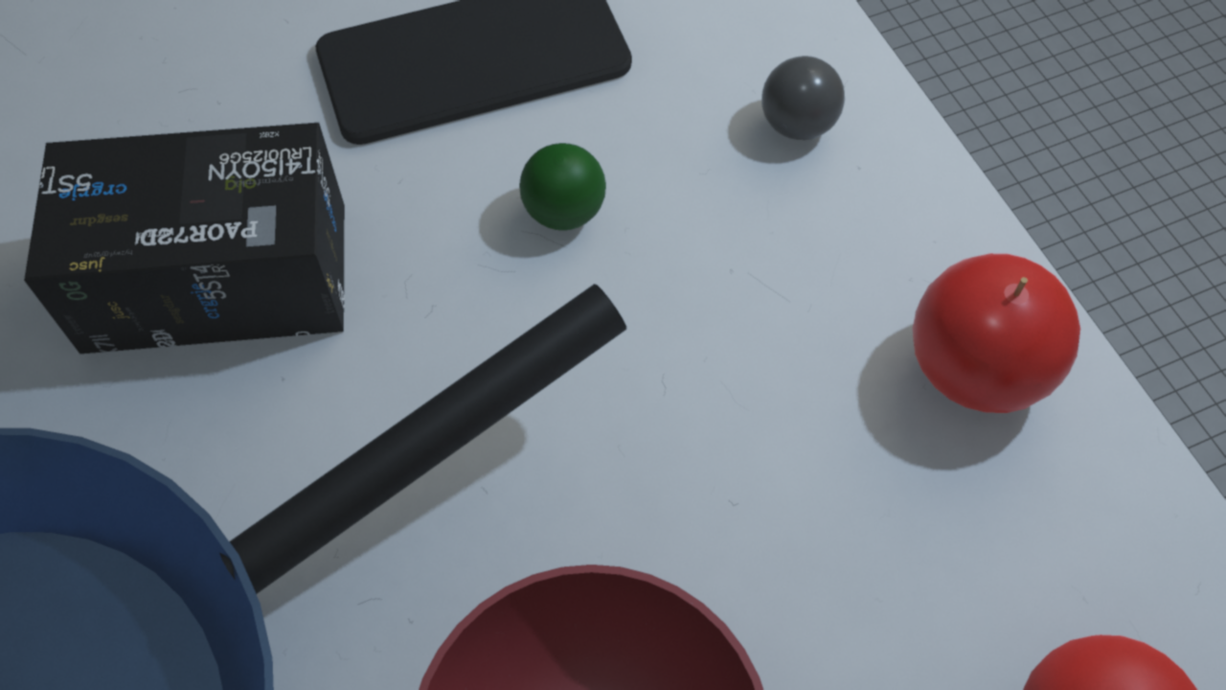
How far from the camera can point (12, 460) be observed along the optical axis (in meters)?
0.475

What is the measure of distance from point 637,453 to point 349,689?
0.488 ft

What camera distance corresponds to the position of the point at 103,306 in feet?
1.662

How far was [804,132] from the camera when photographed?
579 millimetres

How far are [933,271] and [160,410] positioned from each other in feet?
1.146

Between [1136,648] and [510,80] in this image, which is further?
[510,80]

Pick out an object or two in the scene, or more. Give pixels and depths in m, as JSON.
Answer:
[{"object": "phone", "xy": [465, 61], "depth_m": 0.613}]

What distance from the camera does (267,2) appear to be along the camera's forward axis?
2.111ft

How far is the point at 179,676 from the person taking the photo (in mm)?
465

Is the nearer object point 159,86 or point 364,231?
point 364,231

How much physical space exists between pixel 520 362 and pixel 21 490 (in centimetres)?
20.6

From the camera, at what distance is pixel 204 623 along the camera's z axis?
1.547 ft

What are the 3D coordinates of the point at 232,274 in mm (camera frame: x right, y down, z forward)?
(-155, -29, 496)

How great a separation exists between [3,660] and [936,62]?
1504mm

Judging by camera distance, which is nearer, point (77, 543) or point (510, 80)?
point (77, 543)

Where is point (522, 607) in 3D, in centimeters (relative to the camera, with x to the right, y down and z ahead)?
(-3.3, 9.6, 44.7)

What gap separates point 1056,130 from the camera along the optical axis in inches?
64.79

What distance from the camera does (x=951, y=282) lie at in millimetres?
498
